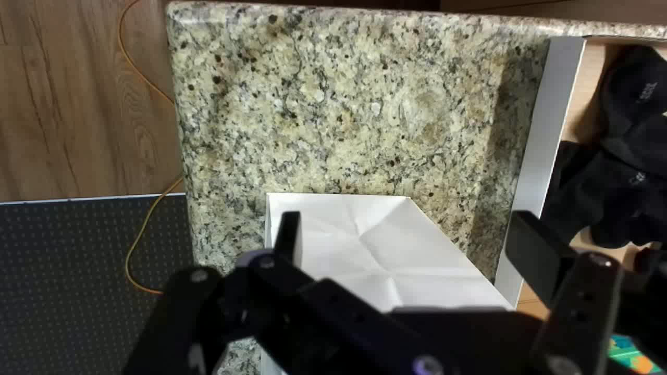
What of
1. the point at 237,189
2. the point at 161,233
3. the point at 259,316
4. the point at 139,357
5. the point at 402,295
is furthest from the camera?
the point at 161,233

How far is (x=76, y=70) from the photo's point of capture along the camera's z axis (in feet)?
3.343

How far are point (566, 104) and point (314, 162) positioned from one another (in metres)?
0.244

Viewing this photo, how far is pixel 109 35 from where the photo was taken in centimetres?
100.7

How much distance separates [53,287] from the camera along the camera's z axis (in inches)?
47.63

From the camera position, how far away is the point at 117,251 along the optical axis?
1.219 m

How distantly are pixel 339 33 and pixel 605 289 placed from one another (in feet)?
0.947

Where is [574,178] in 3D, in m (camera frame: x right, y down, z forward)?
(0.263, -0.011, 0.422)

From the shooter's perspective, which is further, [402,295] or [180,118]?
[180,118]

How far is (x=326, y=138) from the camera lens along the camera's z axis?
35.9 centimetres

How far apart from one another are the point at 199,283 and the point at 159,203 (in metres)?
1.211

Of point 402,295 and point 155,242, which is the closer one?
point 402,295

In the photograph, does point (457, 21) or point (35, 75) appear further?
point (35, 75)

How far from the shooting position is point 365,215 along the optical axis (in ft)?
1.132

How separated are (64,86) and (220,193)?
958 millimetres

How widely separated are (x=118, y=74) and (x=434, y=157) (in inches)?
39.22

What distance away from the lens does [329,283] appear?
0.321 feet

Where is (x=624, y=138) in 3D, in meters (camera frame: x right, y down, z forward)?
(0.307, -0.053, 0.407)

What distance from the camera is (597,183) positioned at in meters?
0.426

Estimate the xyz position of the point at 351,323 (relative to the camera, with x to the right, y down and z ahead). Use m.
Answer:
(0.003, 0.029, 0.083)

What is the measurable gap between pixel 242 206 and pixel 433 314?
29.2 centimetres

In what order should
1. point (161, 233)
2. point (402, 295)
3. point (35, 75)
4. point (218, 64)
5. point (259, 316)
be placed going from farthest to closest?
1. point (161, 233)
2. point (35, 75)
3. point (218, 64)
4. point (402, 295)
5. point (259, 316)

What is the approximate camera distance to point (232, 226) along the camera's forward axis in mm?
368
